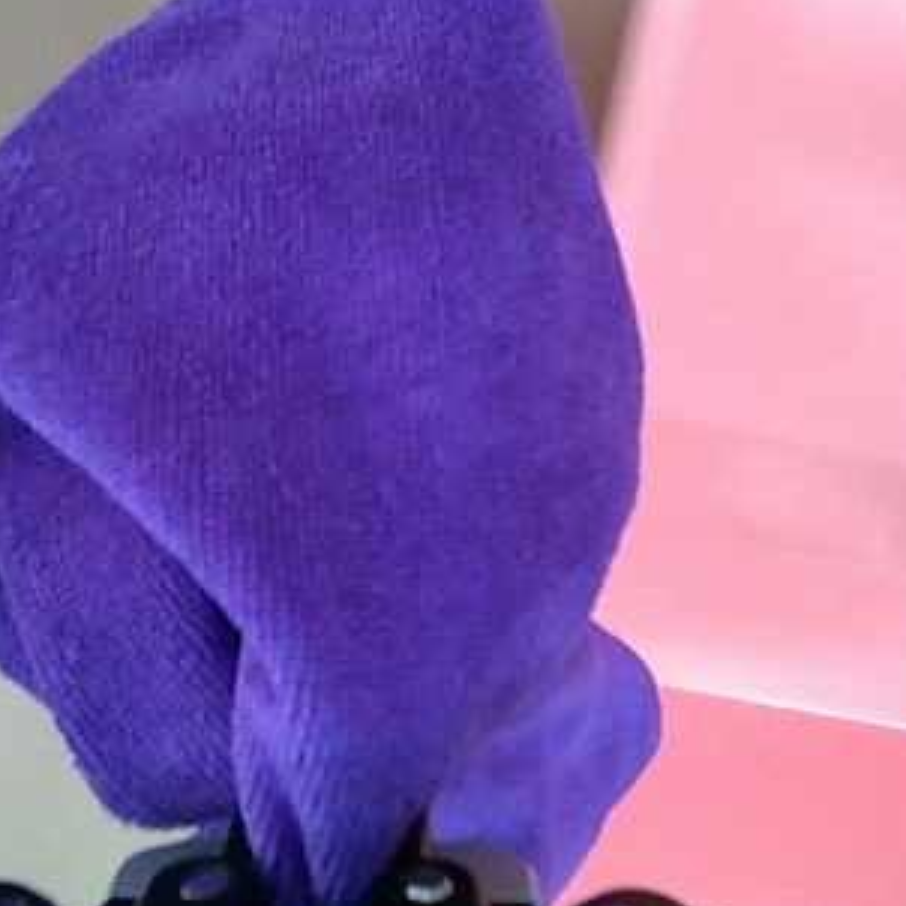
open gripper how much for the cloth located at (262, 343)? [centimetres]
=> Approx. 8.8 centimetres.
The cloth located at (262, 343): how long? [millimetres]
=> Approx. 126 millimetres.
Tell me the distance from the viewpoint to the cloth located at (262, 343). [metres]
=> Approx. 0.126 metres.
